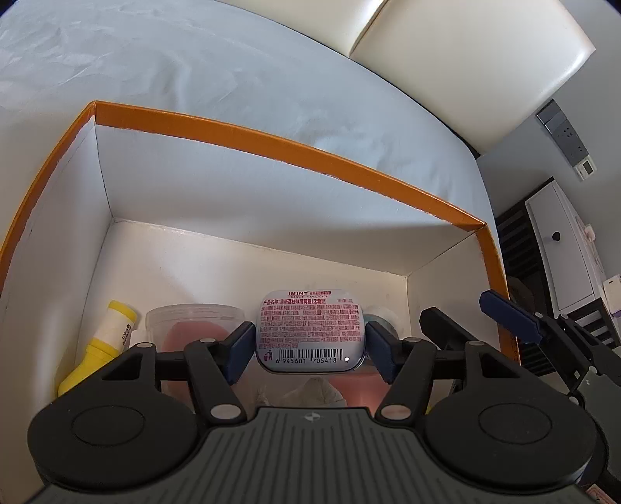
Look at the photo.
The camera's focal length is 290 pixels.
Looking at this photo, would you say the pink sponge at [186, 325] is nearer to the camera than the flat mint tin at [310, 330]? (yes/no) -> No
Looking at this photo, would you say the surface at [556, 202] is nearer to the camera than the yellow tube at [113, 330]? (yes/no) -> No
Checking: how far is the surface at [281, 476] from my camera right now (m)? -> Approximately 0.041 m
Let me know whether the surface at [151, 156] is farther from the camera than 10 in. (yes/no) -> No
